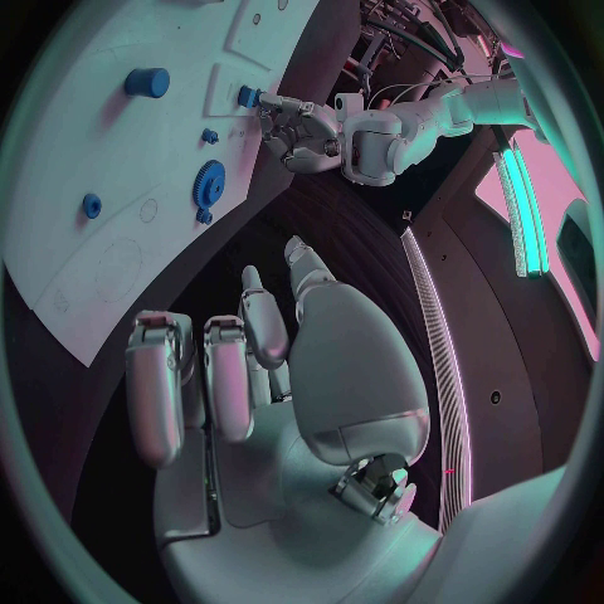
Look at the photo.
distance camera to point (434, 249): 64.9 inches
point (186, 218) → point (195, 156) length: 2.9 inches
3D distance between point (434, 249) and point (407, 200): 39.9 inches
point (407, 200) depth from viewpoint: 88.4 inches
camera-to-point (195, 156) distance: 6.1 inches
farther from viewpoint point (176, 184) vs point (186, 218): point (186, 218)
